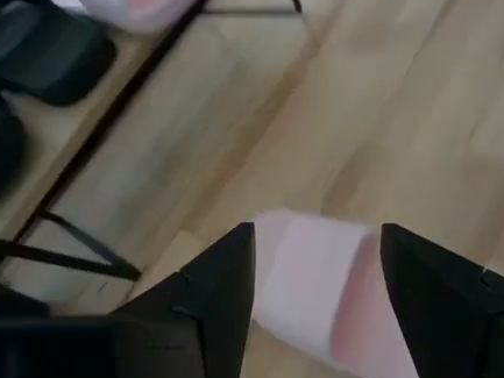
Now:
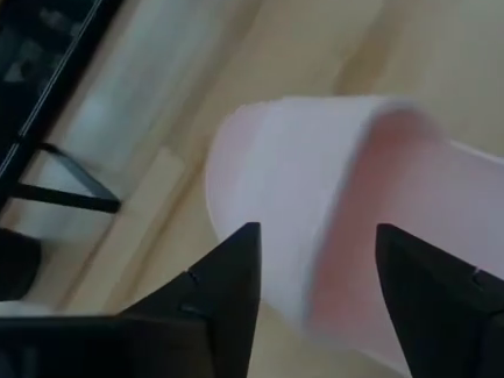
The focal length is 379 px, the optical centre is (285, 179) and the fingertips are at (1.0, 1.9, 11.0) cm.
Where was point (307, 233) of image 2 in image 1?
[326, 310]
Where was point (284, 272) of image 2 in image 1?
[312, 332]
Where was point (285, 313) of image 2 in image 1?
[314, 354]
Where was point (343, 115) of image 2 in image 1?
[343, 235]
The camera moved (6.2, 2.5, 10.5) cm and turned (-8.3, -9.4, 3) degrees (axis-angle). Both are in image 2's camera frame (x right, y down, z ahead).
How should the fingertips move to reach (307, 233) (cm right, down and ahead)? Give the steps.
Match in image 1: (326, 310)
Lens distortion: small
Without the rotation = (326, 310) rotated by (8.3, 9.4, -3) degrees = (393, 250)
Parallax in x = 393 - 307 = 86 px
Pixels from centre = 393 - 285 = 108 px
Depth = (focal length * move right - pixels from centre * move ahead) / parallax = (379 * 6.2 - 108 * 10.5) / 86 = (2349.8 - 1134) / 86 = 1215.8 / 86 = 14.1 cm
Right of the camera = (x - centre x) * depth / focal length = (307 - 285) * 14.1 / 379 = 0.8 cm
Down from the camera = (y - centre y) * depth / focal length = (233 - 179) * 14.1 / 379 = 2.0 cm
Offset = (right, down, depth) - fingertips = (0.8, 2.0, 14.1) - (1.0, 1.9, 11.0) = (-0.2, 0.1, 3.1) cm
Between the fingers? no
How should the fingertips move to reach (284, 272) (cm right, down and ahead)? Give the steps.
Match in image 1: (312, 332)
Lens distortion: small
Without the rotation = (312, 332) rotated by (8.3, 9.4, -3) degrees = (380, 271)
Parallax in x = 380 - 284 = 96 px
Pixels from centre = 380 - 285 = 95 px
Depth = (focal length * move right - pixels from centre * move ahead) / parallax = (379 * 6.2 - 95 * 10.5) / 96 = (2349.8 - 997.5) / 96 = 1352.3 / 96 = 14.1 cm
Right of the camera = (x - centre x) * depth / focal length = (284 - 285) * 14.1 / 379 = 0.0 cm
Down from the camera = (y - centre y) * depth / focal length = (272 - 179) * 14.1 / 379 = 3.5 cm
Offset = (right, down, depth) - fingertips = (0.0, 3.5, 14.1) - (1.0, 1.9, 11.0) = (-1.0, 1.6, 3.1) cm
Between the fingers? no
